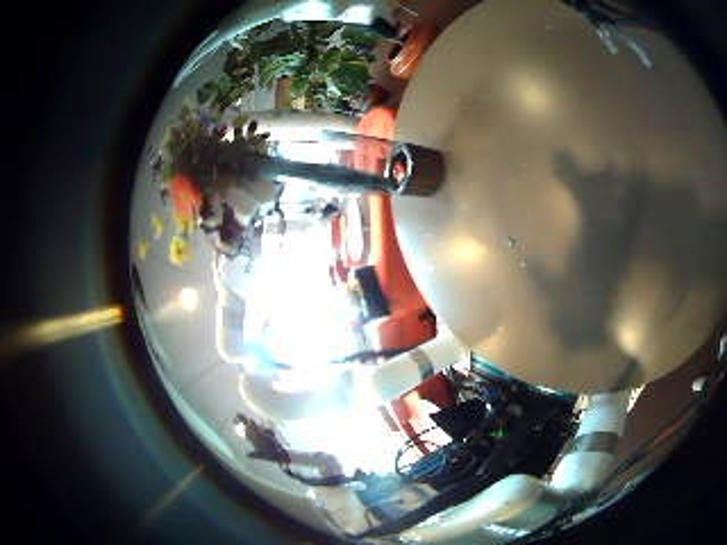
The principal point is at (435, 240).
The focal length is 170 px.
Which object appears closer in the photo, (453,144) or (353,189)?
(353,189)

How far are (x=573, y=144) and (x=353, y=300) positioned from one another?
140.9 centimetres

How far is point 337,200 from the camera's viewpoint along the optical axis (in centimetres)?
403.7

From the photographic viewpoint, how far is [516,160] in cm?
23.1

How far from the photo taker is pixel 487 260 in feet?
0.98

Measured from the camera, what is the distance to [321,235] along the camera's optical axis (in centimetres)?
447.0

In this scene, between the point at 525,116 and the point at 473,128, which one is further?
the point at 473,128

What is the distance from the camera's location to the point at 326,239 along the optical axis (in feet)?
14.76

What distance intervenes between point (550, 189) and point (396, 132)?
0.52m

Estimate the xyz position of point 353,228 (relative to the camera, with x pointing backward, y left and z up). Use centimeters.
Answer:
(-212.4, 110.7, 15.6)

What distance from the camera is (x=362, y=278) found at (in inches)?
41.75

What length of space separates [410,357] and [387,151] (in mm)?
484

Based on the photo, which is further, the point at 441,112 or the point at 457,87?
the point at 441,112

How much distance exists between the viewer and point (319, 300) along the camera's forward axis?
395.2 cm

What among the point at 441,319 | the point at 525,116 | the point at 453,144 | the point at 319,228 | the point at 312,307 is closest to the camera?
the point at 525,116

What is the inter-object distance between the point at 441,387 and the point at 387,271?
5.427 feet

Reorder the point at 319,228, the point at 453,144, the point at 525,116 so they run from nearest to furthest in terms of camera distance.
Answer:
the point at 525,116
the point at 453,144
the point at 319,228

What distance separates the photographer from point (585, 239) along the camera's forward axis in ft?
0.57

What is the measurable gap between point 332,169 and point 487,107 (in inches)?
11.21

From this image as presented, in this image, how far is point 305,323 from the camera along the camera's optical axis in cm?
353.0

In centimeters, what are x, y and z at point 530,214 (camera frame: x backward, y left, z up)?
(-22.9, -13.8, 3.7)

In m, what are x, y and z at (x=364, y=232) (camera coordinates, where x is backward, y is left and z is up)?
(-1.926, 0.852, 0.085)

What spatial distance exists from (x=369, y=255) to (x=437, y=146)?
1900 mm
